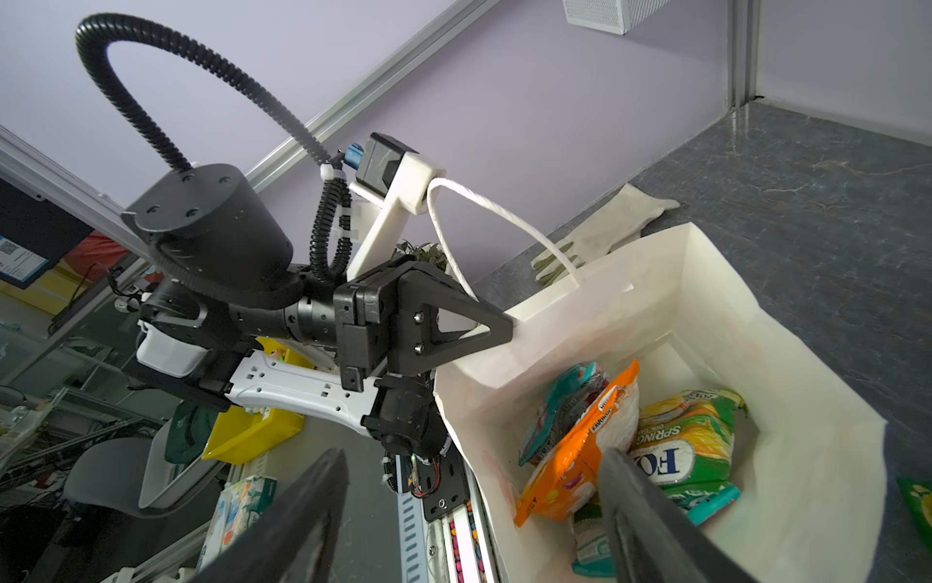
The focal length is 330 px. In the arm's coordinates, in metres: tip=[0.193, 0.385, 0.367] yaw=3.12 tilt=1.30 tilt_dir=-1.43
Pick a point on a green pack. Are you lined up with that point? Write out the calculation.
Green pack: pixel (684, 438)
Where the gripper would land if lowered vertically: (650, 580)
Offset right in the picture ≈ 0.070 m
Offset up in the picture ≈ 0.068 m
Picture right, in the arm's axes = (cos(yaw), sin(yaw)) = (cos(3.12), sin(3.12)) = (-1.000, 0.022)
Picture up, in the arm's axes = (-sin(yaw), cos(yaw)) = (-0.022, -1.000)
Move = offset right × picture right + offset up × picture up = 0.070 × (-1.000, 0.022) + 0.068 × (-0.022, -1.000) = (-0.071, -0.066) m
Target = tip + move = (0.193, 0.385) + (-0.071, -0.066) = (0.122, 0.319) m
Distance to move = √((-0.071)² + (-0.066)²) = 0.097 m
Lined up (within 0.02 m)? 0.097 ≥ 0.02, so no
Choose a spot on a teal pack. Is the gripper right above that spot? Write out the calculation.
Teal pack: pixel (574, 391)
Where the gripper would land if lowered vertically: (650, 580)
Offset right in the picture ≈ -0.003 m
Offset up in the picture ≈ 0.117 m
Picture right, in the arm's axes = (cos(yaw), sin(yaw)) = (cos(3.12), sin(3.12)) = (-1.000, 0.022)
Picture up, in the arm's axes = (-sin(yaw), cos(yaw)) = (-0.022, -1.000)
Move = offset right × picture right + offset up × picture up = -0.003 × (-1.000, 0.022) + 0.117 × (-0.022, -1.000) = (0.000, -0.117) m
Target = tip + move = (0.193, 0.385) + (0.000, -0.117) = (0.193, 0.268) m
Distance to move = √(0.000² + (-0.117)²) = 0.117 m
Lined up (within 0.02 m)? 0.117 ≥ 0.02, so no
